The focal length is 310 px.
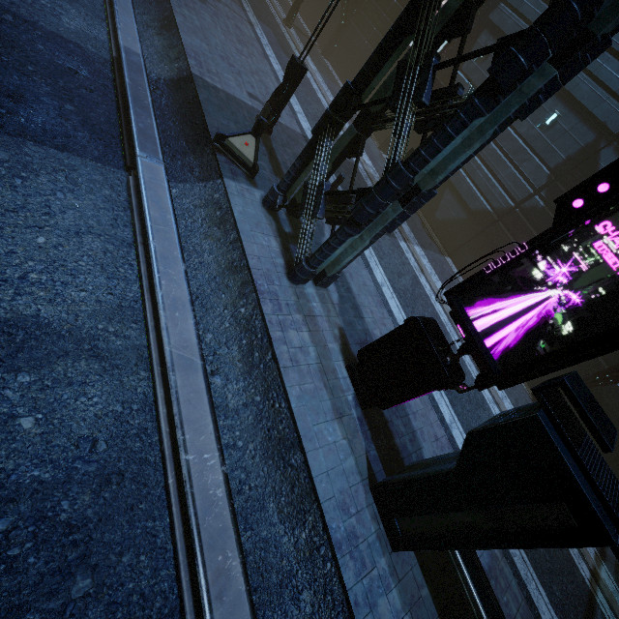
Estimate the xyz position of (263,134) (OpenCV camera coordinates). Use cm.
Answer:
(-169, -643, 1140)

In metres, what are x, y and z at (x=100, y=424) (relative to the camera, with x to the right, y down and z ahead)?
(-3.32, 1.82, 4.91)

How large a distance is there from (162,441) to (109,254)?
3976 mm

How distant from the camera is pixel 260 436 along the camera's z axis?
5992 millimetres

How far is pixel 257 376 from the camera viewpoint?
21.1 feet

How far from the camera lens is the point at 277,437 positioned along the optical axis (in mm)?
5945

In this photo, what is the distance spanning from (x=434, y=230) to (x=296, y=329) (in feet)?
51.8

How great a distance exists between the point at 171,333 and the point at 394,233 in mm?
11823

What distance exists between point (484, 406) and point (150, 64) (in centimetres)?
1696

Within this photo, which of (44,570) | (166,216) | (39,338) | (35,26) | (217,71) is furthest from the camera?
(217,71)

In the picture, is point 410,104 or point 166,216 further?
point 166,216

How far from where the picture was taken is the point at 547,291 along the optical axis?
4859mm

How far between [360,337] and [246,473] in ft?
14.8

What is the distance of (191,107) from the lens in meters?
9.92

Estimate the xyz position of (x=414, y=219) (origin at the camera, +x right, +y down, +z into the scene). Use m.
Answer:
(6.12, -5.28, 18.06)

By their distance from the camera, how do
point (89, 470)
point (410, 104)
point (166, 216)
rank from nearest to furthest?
point (89, 470) < point (410, 104) < point (166, 216)

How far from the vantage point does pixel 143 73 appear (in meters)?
9.33

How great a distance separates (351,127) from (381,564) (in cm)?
934

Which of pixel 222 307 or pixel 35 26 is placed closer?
pixel 222 307

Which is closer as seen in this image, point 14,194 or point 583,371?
point 14,194

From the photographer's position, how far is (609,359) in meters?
13.2

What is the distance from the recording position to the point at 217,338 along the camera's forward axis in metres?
6.77

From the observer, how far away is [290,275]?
308 inches
